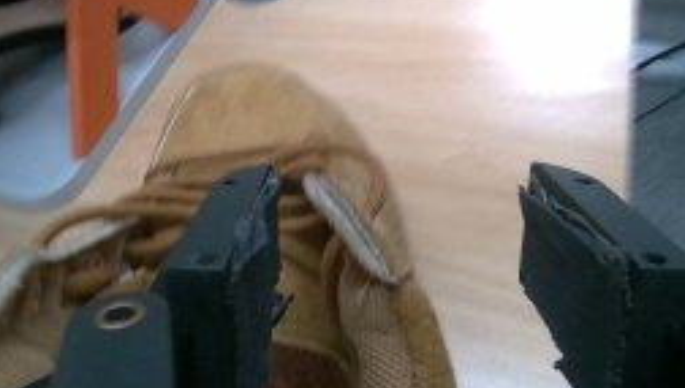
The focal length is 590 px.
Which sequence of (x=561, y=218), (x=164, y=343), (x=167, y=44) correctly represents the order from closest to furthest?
1. (x=164, y=343)
2. (x=561, y=218)
3. (x=167, y=44)

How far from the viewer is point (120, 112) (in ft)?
1.125

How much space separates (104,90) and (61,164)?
0.047m

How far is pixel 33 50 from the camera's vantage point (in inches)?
15.34

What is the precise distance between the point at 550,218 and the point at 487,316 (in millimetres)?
178

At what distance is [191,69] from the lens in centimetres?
37.5

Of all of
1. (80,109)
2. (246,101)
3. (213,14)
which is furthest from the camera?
(213,14)

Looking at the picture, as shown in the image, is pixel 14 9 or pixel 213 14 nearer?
pixel 14 9

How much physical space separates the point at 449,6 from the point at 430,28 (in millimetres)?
25

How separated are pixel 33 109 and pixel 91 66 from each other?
0.227ft

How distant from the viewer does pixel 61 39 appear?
392mm

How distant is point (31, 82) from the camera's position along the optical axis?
1.213 feet

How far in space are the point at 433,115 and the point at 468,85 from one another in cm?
3.2

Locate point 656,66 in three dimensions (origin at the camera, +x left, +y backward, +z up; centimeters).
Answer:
(-66.1, -121.9, 26.9)

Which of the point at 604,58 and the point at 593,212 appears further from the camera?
the point at 604,58

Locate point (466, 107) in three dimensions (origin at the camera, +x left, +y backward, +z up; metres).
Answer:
(-0.070, -0.332, 0.049)

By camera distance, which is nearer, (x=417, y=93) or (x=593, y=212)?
(x=593, y=212)

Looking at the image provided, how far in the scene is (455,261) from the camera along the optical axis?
275 millimetres

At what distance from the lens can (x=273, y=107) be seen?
0.266 m

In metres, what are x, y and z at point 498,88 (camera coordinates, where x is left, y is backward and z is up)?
(-0.090, -0.338, 0.061)

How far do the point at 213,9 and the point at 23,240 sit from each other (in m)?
0.199

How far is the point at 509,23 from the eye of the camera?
0.369 m

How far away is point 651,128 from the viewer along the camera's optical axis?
3.713 feet
